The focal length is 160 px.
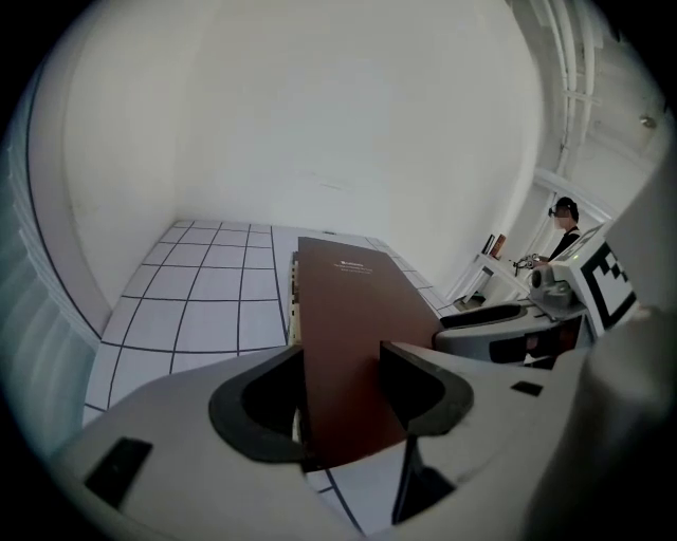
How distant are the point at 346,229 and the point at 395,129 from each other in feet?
1.074

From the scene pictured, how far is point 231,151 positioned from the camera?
246 mm

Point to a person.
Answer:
[566,227]

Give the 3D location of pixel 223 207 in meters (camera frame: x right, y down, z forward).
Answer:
(-0.267, -0.142, 0.304)

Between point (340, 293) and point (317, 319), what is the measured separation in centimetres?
3.0

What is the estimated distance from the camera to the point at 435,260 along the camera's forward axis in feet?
2.697

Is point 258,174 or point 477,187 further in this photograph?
point 477,187

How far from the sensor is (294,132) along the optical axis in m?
0.275

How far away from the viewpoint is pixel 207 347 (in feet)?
0.393

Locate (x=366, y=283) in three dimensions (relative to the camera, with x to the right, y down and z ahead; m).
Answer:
(0.024, 0.013, 0.145)

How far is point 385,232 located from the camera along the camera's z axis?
0.557 meters

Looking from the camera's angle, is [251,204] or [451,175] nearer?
[251,204]

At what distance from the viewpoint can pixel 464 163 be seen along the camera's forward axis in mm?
501

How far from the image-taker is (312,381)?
0.246 ft

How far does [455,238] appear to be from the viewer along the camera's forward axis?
0.789 m

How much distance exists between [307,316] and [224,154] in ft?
1.218

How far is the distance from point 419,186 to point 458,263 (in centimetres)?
82.1

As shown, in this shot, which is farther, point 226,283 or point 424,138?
point 424,138
